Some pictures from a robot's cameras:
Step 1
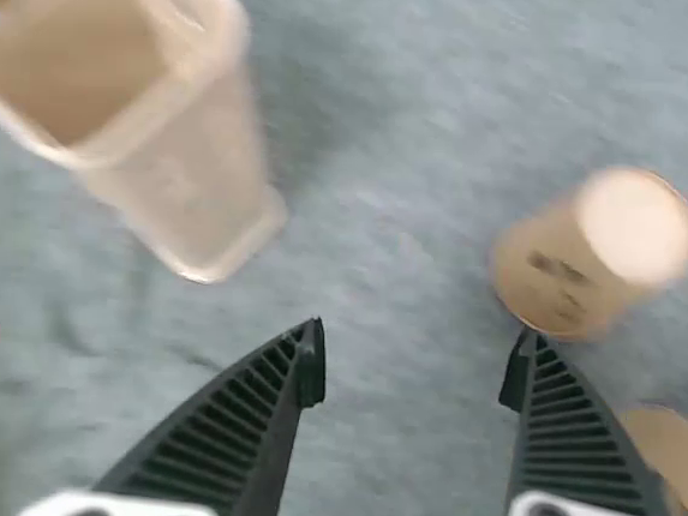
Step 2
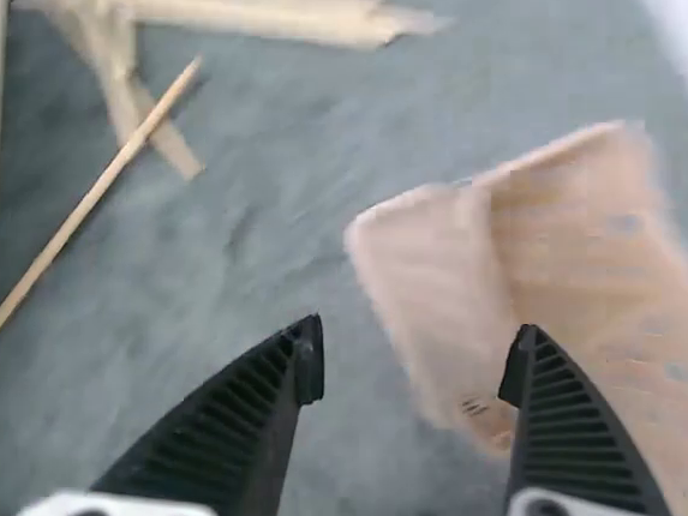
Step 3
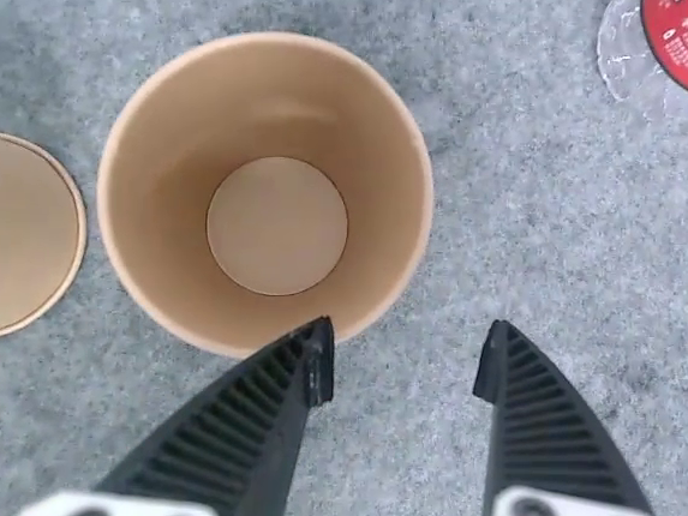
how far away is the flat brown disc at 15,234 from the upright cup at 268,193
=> around 4 inches
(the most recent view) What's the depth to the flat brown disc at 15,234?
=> around 8 inches
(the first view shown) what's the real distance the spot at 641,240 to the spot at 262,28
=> around 10 inches
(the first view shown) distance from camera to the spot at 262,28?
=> around 14 inches
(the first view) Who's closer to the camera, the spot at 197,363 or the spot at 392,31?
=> the spot at 197,363
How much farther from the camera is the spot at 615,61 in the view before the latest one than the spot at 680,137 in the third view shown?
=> 7 inches
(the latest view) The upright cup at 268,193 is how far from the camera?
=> around 8 inches
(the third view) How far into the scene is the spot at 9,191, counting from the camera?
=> around 8 inches
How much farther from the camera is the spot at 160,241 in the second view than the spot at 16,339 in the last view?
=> 4 inches
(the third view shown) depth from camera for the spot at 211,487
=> around 3 inches
